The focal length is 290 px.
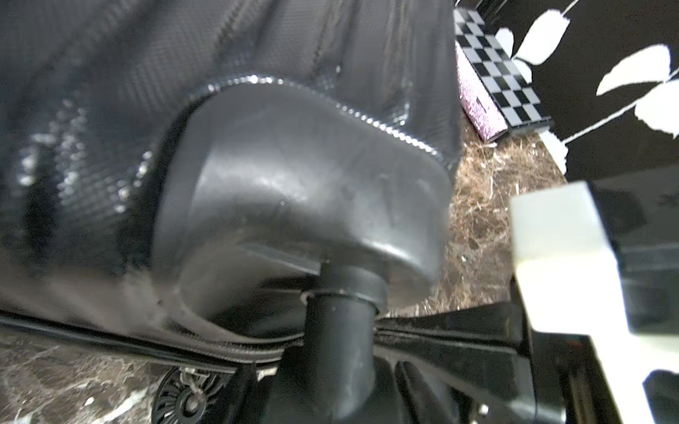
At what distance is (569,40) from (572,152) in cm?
19.2

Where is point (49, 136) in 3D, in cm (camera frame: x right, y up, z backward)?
(-4.6, 1.1, -4.3)

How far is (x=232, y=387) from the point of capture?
0.07m

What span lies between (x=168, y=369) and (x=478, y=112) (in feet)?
1.71

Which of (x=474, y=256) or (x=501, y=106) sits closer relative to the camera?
(x=474, y=256)

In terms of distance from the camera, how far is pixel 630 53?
0.50 metres

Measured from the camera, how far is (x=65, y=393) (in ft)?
0.60

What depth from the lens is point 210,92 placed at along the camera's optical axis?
49 mm

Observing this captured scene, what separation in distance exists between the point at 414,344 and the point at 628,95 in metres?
0.62

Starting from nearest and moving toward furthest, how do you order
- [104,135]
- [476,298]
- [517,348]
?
[104,135], [517,348], [476,298]

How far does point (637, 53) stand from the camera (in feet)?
1.63

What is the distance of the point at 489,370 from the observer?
12.4 centimetres

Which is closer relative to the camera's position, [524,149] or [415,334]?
[415,334]

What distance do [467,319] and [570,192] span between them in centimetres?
8.1

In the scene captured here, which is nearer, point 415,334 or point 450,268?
point 415,334

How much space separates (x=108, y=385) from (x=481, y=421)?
0.23m

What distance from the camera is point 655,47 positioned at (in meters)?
0.48

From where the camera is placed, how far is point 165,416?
19.9 centimetres

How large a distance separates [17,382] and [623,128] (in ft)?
2.66

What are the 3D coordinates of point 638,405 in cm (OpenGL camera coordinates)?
(10.6, -6.5, -11.0)

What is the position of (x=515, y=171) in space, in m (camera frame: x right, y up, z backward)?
(0.290, 0.062, -0.503)

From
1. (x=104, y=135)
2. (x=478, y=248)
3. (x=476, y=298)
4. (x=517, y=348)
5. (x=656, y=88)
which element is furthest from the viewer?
(x=656, y=88)

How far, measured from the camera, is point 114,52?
0.05 m
